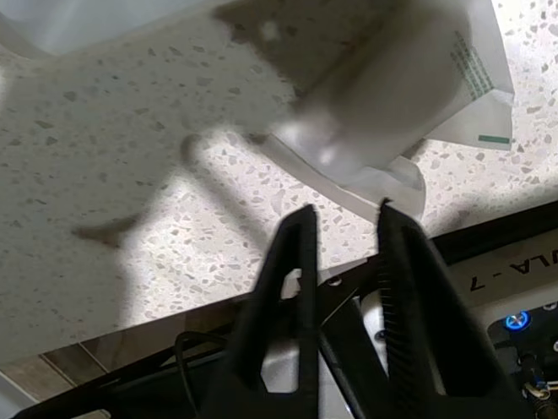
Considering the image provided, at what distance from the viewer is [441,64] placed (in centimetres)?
17.5

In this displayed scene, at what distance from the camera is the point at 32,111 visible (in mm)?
202

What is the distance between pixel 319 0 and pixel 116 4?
66mm

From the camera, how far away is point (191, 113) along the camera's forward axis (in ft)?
0.679

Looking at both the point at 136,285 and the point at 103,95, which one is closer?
the point at 103,95

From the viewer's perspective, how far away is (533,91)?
8.24 inches

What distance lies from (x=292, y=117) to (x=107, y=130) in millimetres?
69

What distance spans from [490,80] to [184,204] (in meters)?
0.127

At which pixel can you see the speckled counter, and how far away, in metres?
(17,197), 0.224 metres

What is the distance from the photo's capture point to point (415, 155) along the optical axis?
22.4 cm

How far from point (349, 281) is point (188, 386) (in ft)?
0.440

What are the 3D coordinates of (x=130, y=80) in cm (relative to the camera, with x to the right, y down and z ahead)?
(-5.2, -4.5, 19.8)

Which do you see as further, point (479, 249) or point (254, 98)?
point (479, 249)

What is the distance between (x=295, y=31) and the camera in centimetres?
19.1

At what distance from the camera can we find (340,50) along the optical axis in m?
0.196

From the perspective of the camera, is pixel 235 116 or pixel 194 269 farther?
pixel 194 269

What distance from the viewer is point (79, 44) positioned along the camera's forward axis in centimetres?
19.0

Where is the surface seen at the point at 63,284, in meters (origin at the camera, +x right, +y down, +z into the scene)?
(-0.099, 0.035, 0.255)
